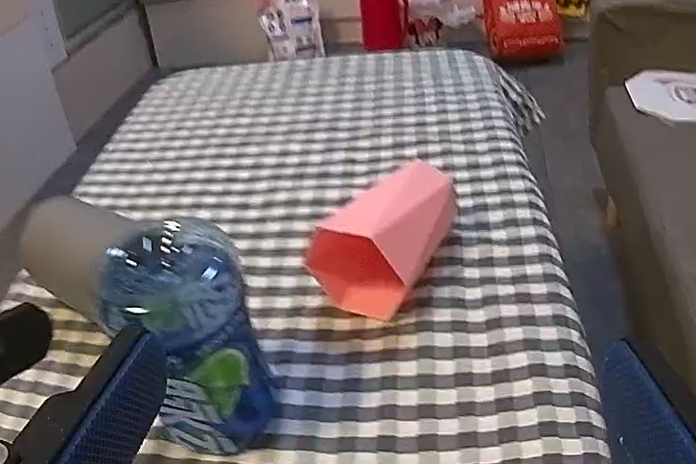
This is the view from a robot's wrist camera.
> Which direction, right or left, would a camera pan that heads toward the grey cup at column 62, row 243?
left
> If this photo were printed on thin paper and held up to a light, would the pink faceted cup at column 383, row 238 look to the right or left of the grey cup at column 62, row 243 when seen from the back?
left
